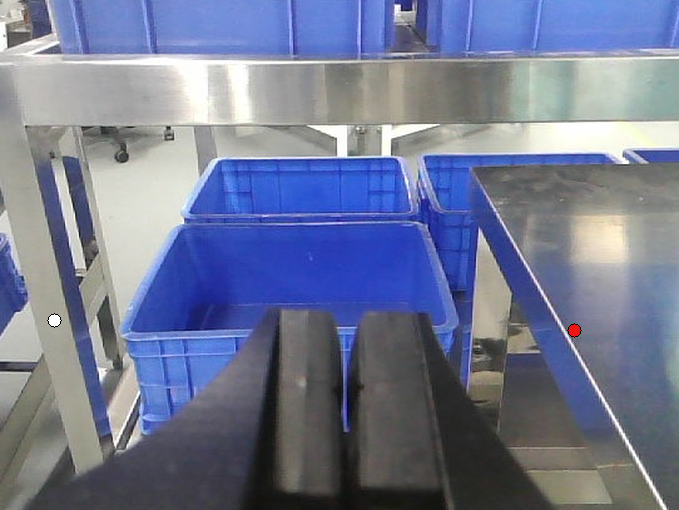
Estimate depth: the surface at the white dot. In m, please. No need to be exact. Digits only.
0.64
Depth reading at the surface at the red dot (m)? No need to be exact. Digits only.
0.36
